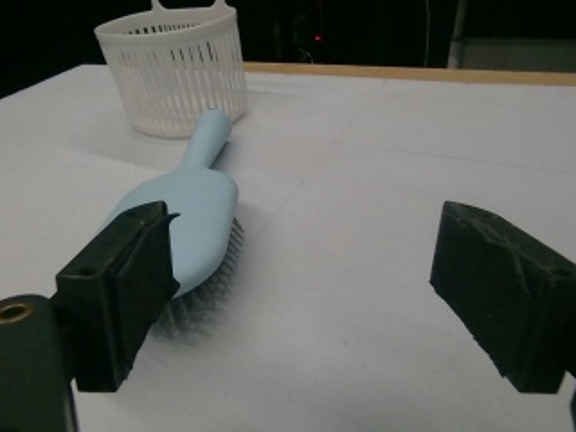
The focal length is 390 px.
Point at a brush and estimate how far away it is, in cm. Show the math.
Location: (197, 189)
Edge pixels: (151, 180), (235, 261)
Apparent size = √((235 - 151)² + (261 - 180)²) = 117 px
True size ≈ 7.0 cm
Distance from the camera = focal length · true size / apparent size = 390 · 7.0 / 117 = 23.3 cm
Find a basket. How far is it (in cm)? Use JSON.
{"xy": [171, 53], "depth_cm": 30.8}
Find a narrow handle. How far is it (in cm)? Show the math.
Location: (211, 130)
Edge pixels: (193, 135), (220, 147)
Apparent size = √((220 - 193)² + (147 - 135)²) = 30 px
True size ≈ 2.3 cm
Distance from the camera = focal length · true size / apparent size = 390 · 2.3 / 30 = 29.9 cm
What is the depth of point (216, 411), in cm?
15.7
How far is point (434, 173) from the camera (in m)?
0.268
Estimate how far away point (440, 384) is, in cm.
15.5
